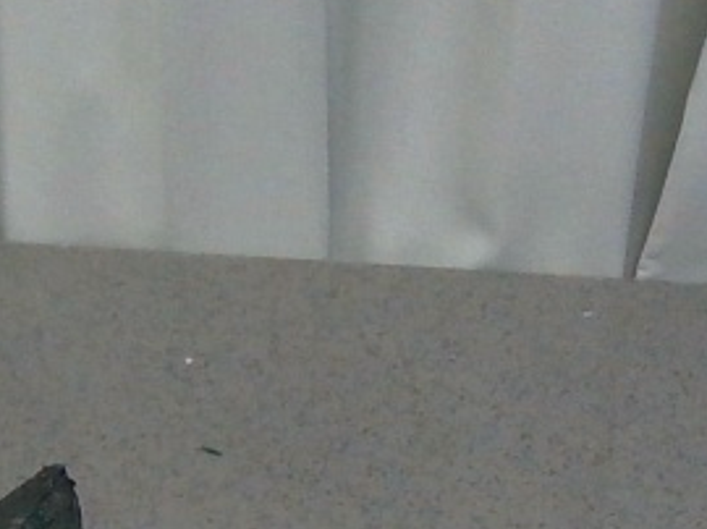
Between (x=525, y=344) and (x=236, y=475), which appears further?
(x=525, y=344)

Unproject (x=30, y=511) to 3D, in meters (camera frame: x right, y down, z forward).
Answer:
(-0.027, 0.021, 0.090)

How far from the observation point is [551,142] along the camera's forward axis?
620 mm

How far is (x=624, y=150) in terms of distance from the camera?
0.616 m

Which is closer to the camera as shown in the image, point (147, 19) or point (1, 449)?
point (1, 449)

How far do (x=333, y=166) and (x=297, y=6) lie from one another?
0.105 meters

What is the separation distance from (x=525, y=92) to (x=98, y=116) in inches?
9.96

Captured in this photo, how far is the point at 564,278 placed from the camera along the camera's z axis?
659mm

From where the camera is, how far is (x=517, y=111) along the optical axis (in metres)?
0.612

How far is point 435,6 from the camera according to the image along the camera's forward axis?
590 millimetres

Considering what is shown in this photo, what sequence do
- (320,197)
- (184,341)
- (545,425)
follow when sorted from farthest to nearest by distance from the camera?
1. (320,197)
2. (184,341)
3. (545,425)

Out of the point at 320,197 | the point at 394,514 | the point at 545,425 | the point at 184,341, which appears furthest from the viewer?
the point at 320,197

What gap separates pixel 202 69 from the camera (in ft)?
1.999

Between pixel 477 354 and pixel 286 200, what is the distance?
15.7cm

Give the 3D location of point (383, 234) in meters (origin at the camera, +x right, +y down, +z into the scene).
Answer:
(0.020, -0.019, 0.669)

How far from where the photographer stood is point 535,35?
1.922 feet

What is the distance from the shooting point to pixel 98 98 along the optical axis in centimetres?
63.0

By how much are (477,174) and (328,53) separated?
0.378 ft

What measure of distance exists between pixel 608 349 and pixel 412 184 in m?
0.157

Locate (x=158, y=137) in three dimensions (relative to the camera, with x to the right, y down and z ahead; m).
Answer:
(-0.116, -0.076, 0.641)

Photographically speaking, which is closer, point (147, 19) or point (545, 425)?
point (545, 425)

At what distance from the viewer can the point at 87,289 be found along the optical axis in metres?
0.633

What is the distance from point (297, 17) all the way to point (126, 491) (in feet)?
0.893
